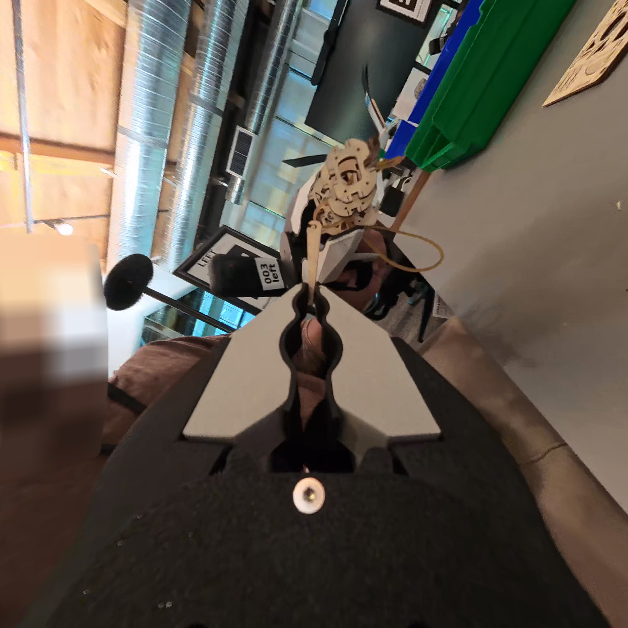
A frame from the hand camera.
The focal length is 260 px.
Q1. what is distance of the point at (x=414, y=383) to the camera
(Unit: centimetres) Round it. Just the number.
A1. 8

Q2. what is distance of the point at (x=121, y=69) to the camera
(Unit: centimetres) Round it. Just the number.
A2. 264

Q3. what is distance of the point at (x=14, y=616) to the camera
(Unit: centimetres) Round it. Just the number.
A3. 18

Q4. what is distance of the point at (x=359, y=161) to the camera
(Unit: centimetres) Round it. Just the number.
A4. 15

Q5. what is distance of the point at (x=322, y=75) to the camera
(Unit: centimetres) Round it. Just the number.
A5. 325

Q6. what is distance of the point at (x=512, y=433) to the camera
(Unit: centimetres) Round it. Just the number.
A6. 25

